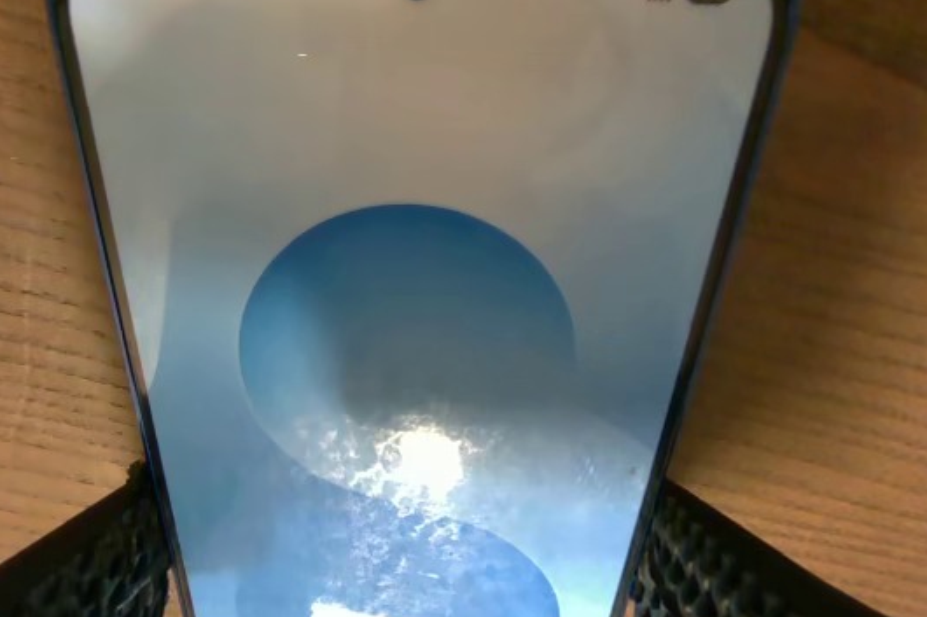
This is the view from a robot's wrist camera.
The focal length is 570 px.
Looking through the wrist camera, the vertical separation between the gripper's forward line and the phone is 5.7 centimetres up.
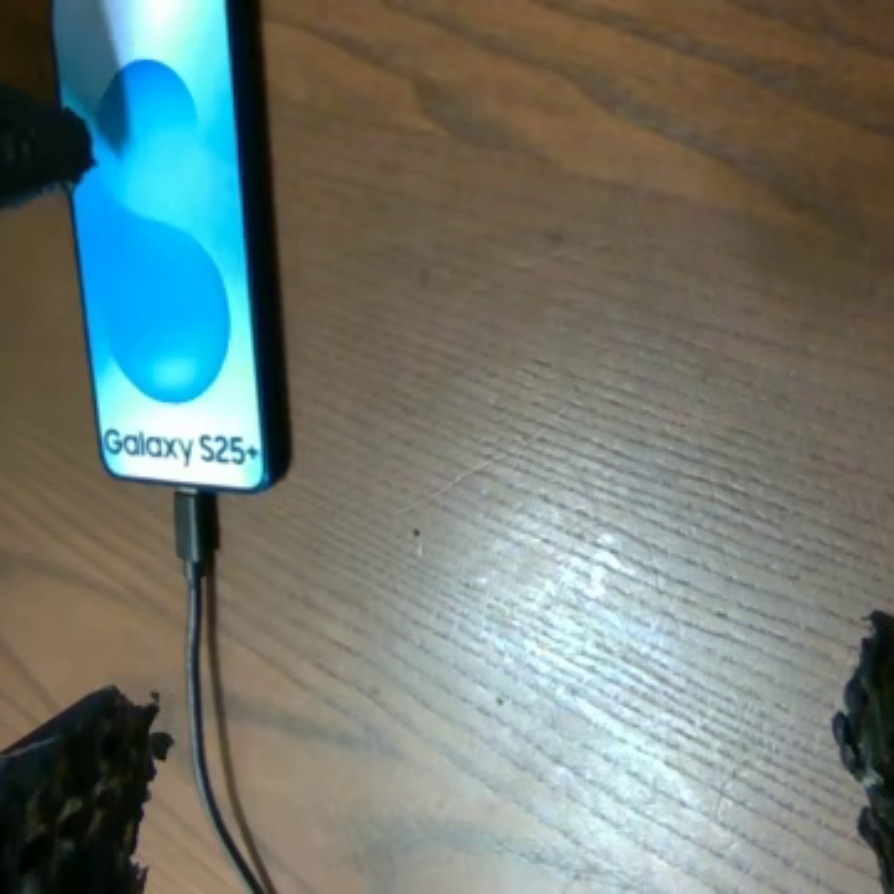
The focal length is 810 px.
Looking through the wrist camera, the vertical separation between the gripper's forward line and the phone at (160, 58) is 7.6 centimetres up.
